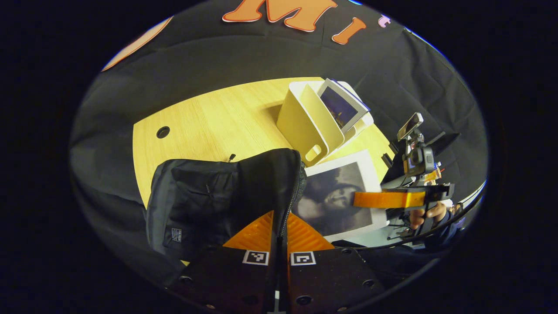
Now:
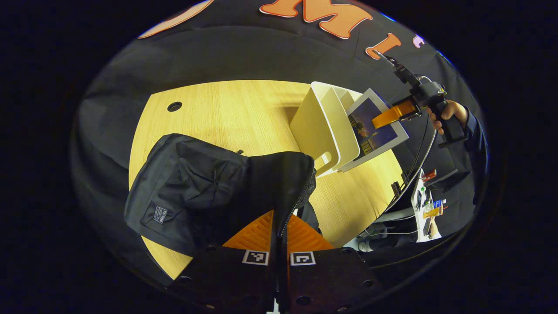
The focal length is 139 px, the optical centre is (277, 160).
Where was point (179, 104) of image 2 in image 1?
[166, 128]
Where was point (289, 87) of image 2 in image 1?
[267, 87]
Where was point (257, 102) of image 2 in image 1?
[240, 110]
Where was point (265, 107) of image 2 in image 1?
[250, 113]
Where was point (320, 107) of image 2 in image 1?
[300, 105]
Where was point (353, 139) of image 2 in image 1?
[336, 129]
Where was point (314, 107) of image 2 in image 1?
[295, 106]
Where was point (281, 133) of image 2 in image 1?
[272, 135]
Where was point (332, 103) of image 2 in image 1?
[310, 98]
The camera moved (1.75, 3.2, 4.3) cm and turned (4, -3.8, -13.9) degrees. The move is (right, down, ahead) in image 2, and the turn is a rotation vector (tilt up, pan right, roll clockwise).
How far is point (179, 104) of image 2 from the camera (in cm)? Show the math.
Match in image 1: (166, 128)
Lens distortion: too large to triangulate
Estimated depth ≈ 37.7 cm
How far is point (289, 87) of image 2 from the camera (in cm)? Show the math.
Match in image 1: (267, 87)
Lens distortion: too large to triangulate
Estimated depth ≈ 57.1 cm
